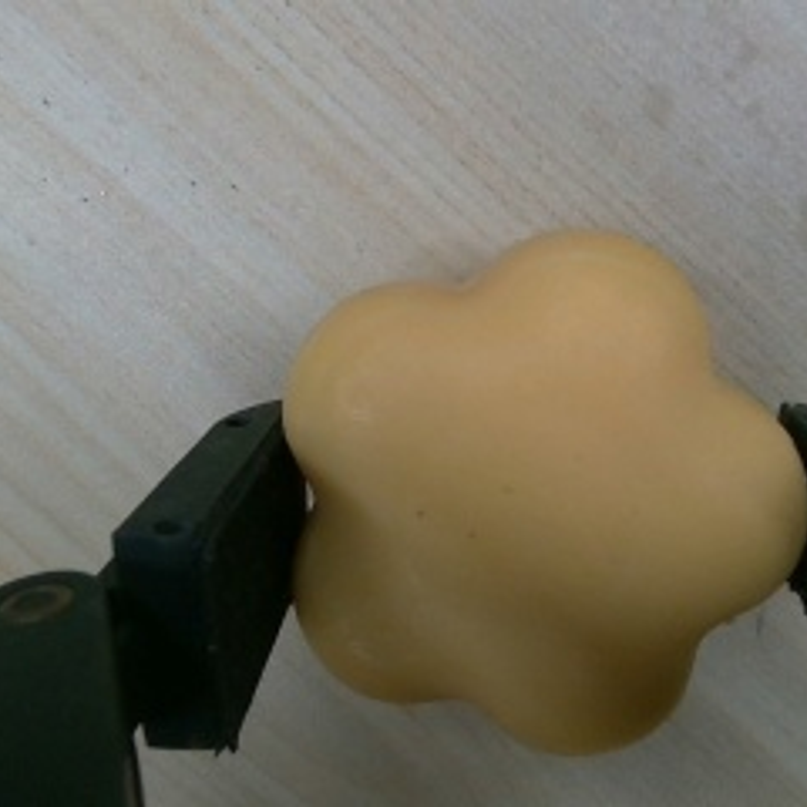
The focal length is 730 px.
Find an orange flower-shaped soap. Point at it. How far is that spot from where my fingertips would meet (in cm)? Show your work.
Where the fingertips would meet: pixel (530, 445), depth: about 11.2 cm
Orange flower-shaped soap: pixel (559, 516), depth: about 7.4 cm
Forward = object depth - fingertip depth = 7.4 - 11.2 = -3.8 cm
Right of the fingertips: about 0.0 cm
Down from the fingertips: about 0.5 cm
Total distance = sqrt(forward^2 + right^2 + down^2) = sqrt((-3.8)^2 + 0.0^2 + 0.5^2) = 3.8 cm
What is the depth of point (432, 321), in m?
0.077
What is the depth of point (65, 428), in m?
0.116
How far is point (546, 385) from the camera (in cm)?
7.5
